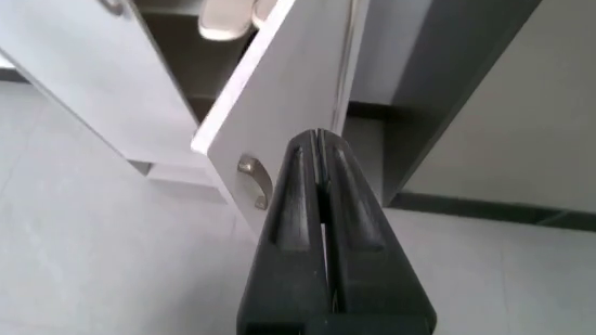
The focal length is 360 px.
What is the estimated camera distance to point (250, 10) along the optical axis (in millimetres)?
491

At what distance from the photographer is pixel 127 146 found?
2.941 feet

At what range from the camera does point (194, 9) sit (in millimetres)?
544

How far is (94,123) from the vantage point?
800 millimetres

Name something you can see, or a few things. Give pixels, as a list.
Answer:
- door handle (258, 178)

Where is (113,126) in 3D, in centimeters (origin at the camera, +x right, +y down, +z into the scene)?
(-42.9, -9.6, 80.2)

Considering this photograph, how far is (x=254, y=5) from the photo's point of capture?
0.494 m

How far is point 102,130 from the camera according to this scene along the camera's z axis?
2.725 feet

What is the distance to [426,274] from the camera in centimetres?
89.7

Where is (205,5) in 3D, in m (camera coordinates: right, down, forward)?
(-0.134, -0.232, 0.498)

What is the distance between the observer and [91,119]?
2.599 ft
